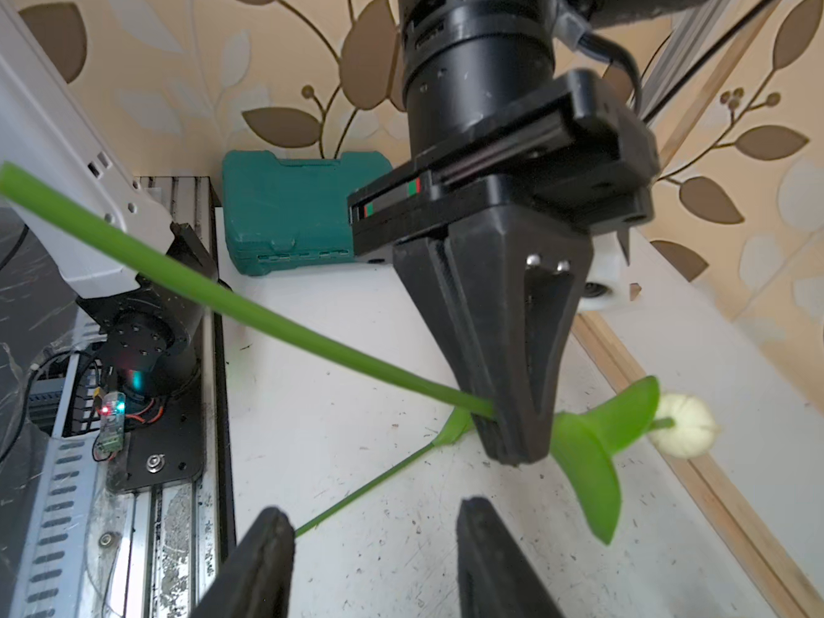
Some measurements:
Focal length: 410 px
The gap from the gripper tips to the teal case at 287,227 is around 437 mm.
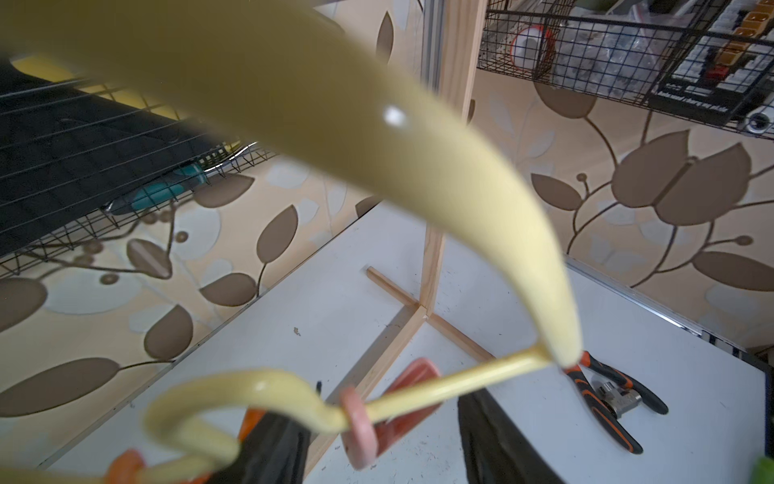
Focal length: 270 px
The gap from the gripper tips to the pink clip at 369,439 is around 20 mm.
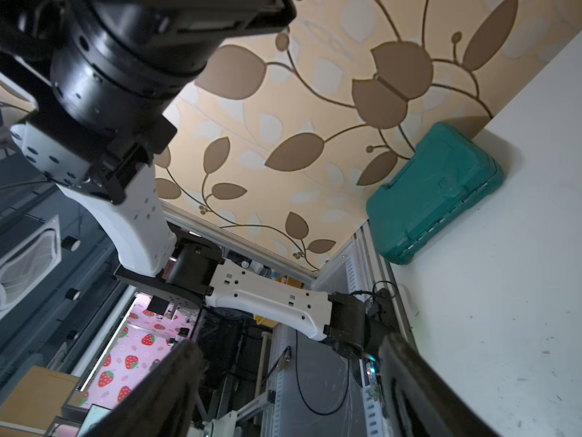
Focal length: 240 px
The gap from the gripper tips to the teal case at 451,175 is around 444 mm.
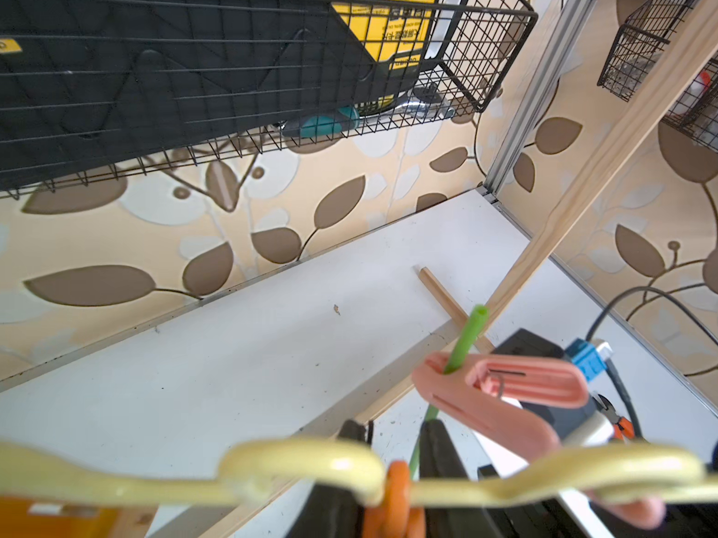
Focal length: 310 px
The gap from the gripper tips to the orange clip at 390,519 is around 28 mm.
